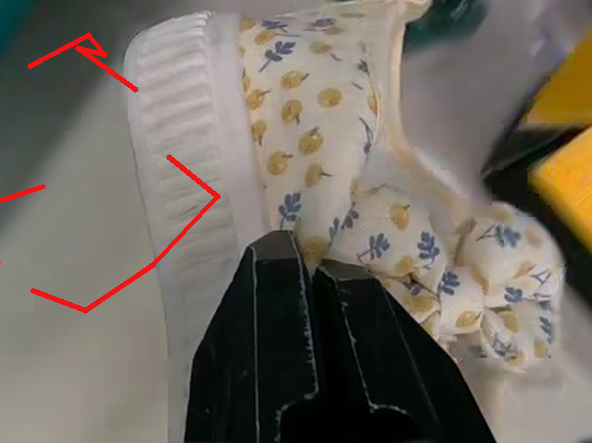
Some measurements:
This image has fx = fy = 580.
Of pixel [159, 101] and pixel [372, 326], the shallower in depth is pixel [372, 326].
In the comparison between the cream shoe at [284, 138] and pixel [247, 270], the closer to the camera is pixel [247, 270].
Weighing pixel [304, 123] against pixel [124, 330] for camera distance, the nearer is pixel [304, 123].
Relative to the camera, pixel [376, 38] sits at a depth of 0.13 m.
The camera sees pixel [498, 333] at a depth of 0.12 m.
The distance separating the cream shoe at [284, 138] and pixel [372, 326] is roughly 0.06 m.
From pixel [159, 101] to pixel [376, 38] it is 0.05 m.
